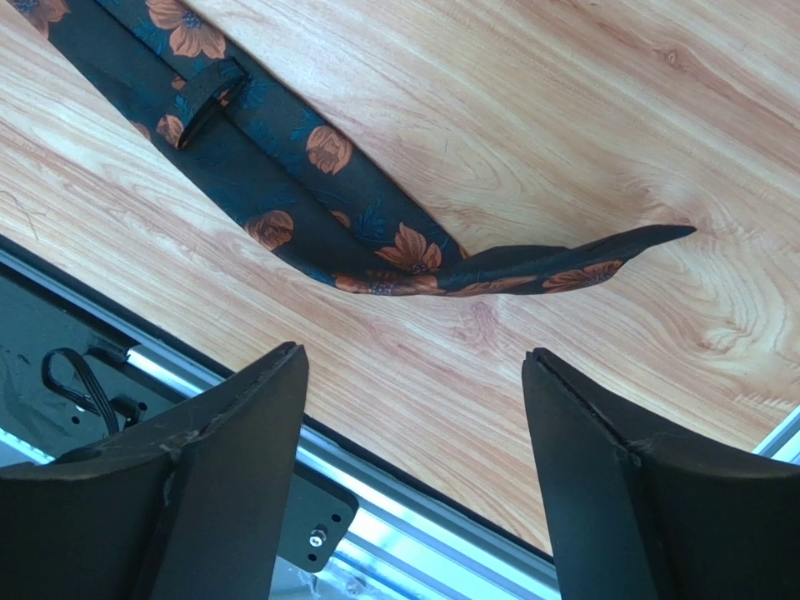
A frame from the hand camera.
Looking at the image, how far left or right of the fingertips is the fabric near (267, 159)?
a. 75 millimetres to the left
b. 75 millimetres to the right
a

How far ahead of the fingertips is the fabric near (267, 159), measured along the gripper's pointing direction?
a. 222 millimetres
b. 146 millimetres
c. 336 millimetres
b

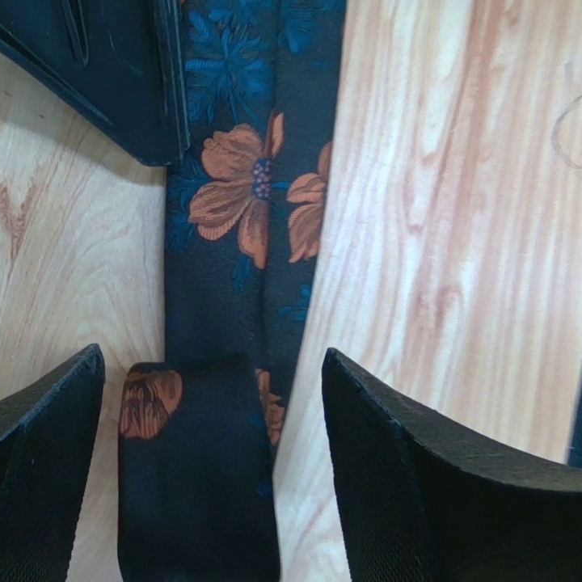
Looking at the image, how far left or right of the fingertips is the fabric near (204, 401) in mm?
2 millimetres to the left

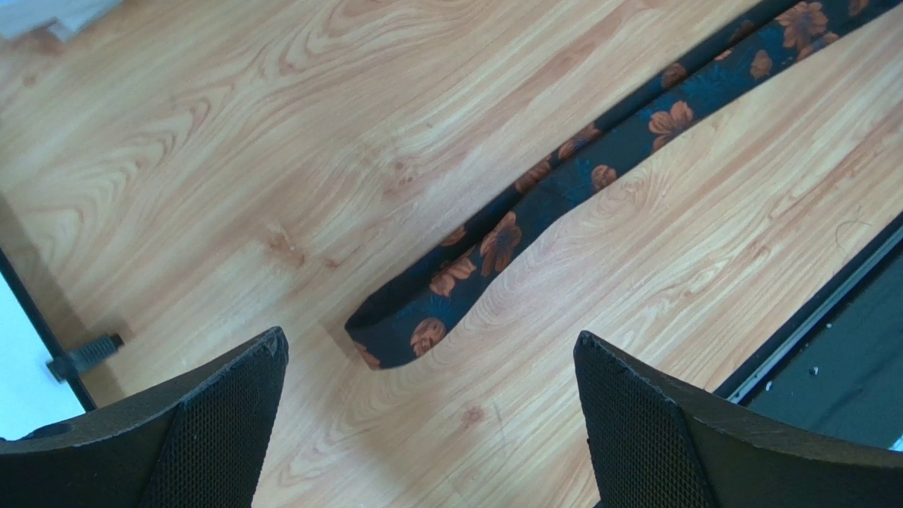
Looking at the image, how far left or right of the fingertips is the fabric near (413, 310) in mm?
12 millimetres to the left

